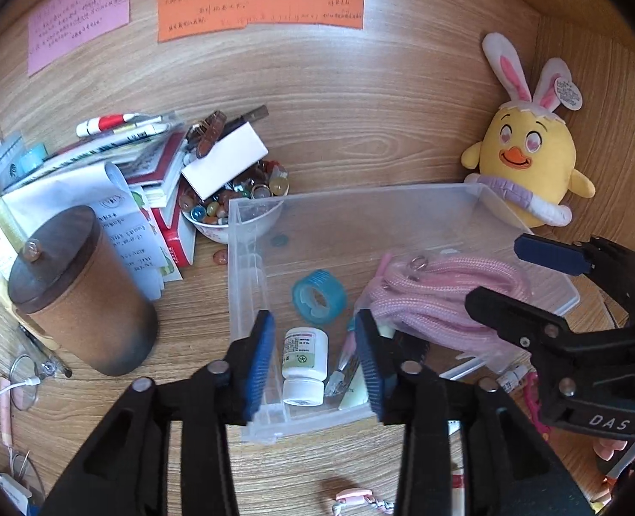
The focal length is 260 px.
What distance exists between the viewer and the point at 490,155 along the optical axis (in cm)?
28.4

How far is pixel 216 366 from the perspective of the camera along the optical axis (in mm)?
77

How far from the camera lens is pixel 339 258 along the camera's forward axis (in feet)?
0.83

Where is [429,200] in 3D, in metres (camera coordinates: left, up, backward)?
(-0.107, 0.054, -0.229)

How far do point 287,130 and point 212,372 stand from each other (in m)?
0.26

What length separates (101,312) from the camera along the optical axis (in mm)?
121

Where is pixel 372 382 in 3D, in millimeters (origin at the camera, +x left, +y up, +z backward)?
(-19, -43, -81)

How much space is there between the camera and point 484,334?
11.5cm

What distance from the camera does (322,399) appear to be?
148mm

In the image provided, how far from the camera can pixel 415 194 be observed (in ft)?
0.72

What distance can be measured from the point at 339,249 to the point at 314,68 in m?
0.19

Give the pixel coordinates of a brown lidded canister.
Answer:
(81, 292)

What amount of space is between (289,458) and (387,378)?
0.12 m

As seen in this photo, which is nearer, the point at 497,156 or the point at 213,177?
the point at 213,177

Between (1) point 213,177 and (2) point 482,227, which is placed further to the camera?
(2) point 482,227

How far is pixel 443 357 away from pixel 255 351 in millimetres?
162

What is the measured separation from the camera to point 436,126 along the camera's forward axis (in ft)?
0.99

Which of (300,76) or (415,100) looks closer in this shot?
(300,76)
